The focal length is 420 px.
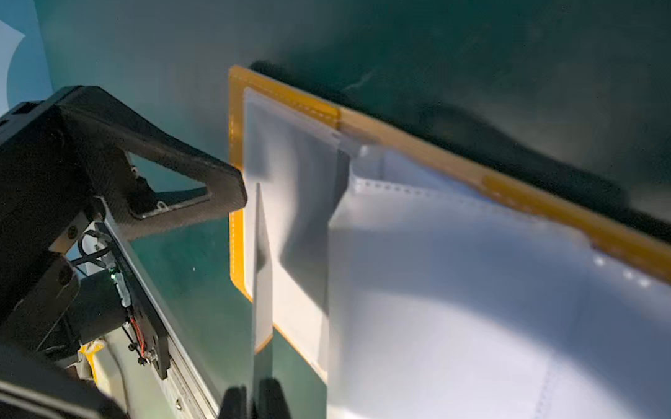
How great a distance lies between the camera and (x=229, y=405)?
8.5 centimetres

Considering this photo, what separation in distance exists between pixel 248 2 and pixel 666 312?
135 mm

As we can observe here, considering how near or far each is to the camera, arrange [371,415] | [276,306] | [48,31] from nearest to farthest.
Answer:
[371,415], [276,306], [48,31]

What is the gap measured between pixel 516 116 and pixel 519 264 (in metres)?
0.029

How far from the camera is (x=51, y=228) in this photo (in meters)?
0.148

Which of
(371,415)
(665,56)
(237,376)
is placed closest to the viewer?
(665,56)

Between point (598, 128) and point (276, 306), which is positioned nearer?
point (598, 128)

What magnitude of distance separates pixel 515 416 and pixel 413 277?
0.111 ft

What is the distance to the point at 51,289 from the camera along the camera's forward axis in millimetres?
142

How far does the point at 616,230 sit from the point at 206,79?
15.7 cm

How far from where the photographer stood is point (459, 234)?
0.104 metres

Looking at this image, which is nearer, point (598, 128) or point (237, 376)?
point (598, 128)

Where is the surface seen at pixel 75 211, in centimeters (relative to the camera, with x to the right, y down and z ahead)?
(-11.0, 0.1, 15.9)

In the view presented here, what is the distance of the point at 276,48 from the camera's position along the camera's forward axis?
0.143 m

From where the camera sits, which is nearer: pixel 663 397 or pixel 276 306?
pixel 663 397

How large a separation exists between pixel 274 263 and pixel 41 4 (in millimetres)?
487

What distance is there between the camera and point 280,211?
0.522 feet

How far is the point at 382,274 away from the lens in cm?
11.8

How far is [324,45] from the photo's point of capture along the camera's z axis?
12.7cm

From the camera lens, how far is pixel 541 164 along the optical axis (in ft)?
0.320

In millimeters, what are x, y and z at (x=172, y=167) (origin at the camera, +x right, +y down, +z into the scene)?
(-60, -15, 144)

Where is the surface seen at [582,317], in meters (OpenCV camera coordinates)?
(0.044, 0.018, 0.094)

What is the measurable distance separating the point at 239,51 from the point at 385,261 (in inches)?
3.84
